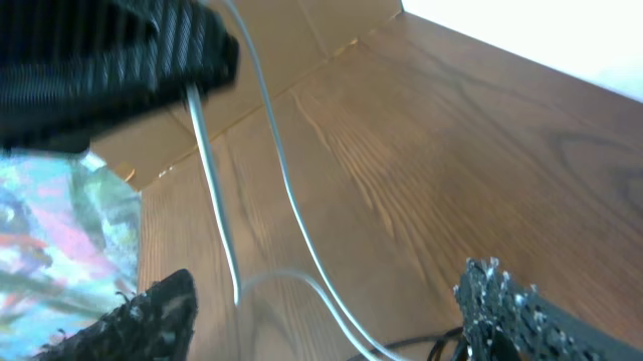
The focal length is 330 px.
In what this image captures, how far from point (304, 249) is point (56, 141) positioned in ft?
1.375

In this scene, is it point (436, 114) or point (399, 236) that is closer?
point (399, 236)

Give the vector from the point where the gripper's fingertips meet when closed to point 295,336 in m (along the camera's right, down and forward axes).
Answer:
(-0.029, 0.169, 0.324)

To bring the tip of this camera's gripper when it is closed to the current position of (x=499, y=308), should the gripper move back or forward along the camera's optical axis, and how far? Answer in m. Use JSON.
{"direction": "back", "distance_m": 0.023}

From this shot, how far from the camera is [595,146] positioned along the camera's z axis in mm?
395

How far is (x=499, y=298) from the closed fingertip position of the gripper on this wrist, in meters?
0.047

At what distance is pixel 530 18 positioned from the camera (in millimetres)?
480

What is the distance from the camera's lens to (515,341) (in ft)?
0.202

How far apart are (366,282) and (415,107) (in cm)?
32.0

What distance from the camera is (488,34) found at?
1.909ft

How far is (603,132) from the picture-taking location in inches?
15.82

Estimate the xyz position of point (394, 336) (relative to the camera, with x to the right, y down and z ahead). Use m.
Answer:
(0.086, 0.179, 0.368)

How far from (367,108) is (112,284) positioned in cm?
95.4

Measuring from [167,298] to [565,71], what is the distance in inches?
23.64

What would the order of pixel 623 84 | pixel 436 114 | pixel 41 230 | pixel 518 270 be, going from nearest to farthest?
pixel 518 270, pixel 623 84, pixel 436 114, pixel 41 230

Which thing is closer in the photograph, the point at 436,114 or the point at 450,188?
the point at 450,188

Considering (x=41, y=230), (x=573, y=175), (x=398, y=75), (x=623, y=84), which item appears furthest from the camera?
(x=41, y=230)

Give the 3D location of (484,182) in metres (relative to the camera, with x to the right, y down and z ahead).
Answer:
(0.221, 0.004, 0.432)

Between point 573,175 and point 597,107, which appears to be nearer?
point 573,175

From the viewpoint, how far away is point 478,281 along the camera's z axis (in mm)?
82

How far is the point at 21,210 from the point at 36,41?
0.933 metres

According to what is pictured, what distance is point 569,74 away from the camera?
47.5 centimetres

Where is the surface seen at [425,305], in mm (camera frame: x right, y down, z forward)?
(123, 145, 372)

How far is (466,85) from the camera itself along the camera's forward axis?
1.812 feet

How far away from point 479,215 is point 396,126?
8.64 inches

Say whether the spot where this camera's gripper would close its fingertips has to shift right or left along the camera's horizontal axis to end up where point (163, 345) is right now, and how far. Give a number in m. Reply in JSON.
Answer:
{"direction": "left", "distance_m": 0.038}

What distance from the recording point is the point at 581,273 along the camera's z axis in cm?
32.6
